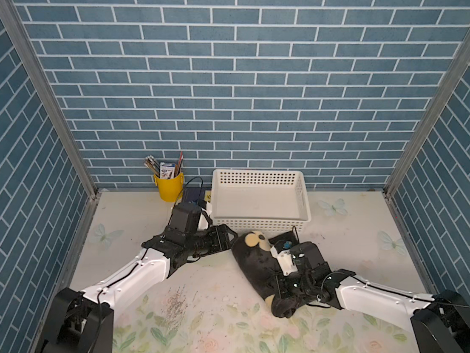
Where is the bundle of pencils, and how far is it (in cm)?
(149, 161), 107.4 cm
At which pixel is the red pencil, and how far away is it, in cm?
(181, 157), 112.9 cm
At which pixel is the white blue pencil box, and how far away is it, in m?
(167, 170), 1.071 m
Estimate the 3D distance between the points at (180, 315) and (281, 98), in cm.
72.7
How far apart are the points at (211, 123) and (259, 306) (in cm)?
60.4
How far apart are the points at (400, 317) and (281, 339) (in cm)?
41.7
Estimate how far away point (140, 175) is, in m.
1.219
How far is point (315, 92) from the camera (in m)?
0.959
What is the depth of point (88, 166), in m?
1.178
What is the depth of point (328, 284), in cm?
66.3
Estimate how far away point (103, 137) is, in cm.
108.4
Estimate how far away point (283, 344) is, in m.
0.860
